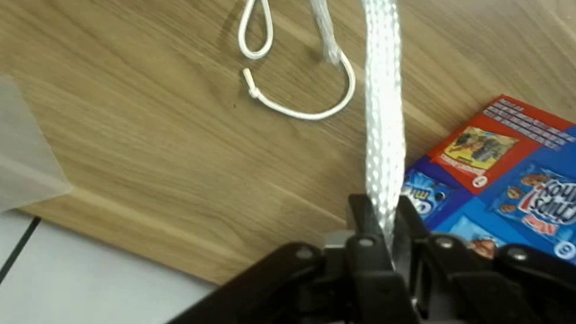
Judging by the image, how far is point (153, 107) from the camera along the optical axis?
1.528ft

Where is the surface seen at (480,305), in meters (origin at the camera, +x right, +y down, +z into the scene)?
(0.041, 0.031, 0.091)

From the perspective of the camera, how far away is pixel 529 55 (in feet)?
1.62

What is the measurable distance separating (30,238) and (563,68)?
25.18 inches

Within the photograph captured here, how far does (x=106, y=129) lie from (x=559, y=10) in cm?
51.0

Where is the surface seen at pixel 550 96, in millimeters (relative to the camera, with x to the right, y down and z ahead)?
(319, -79, 524)

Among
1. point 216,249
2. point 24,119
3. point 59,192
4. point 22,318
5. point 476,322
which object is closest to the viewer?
point 476,322

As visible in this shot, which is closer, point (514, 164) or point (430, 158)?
point (514, 164)

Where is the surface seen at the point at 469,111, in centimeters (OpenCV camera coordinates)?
(21.8, -6.1, 51.8)

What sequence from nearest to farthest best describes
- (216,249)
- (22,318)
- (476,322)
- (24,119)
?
(476,322) → (22,318) → (24,119) → (216,249)

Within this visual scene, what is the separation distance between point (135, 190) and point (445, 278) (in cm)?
45.1

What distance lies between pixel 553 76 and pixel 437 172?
0.19m

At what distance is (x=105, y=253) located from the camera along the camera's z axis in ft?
1.77

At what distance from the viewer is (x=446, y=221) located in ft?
1.39

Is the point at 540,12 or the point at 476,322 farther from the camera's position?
the point at 540,12

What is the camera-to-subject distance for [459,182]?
1.479ft

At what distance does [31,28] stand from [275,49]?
22.9 centimetres

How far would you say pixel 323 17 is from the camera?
446mm

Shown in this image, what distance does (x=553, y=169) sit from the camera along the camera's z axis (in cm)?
38.4

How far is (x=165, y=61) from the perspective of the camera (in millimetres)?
446

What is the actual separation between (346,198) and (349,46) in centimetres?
19.2

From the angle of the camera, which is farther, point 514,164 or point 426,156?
point 426,156

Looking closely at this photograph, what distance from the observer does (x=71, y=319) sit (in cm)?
43.8
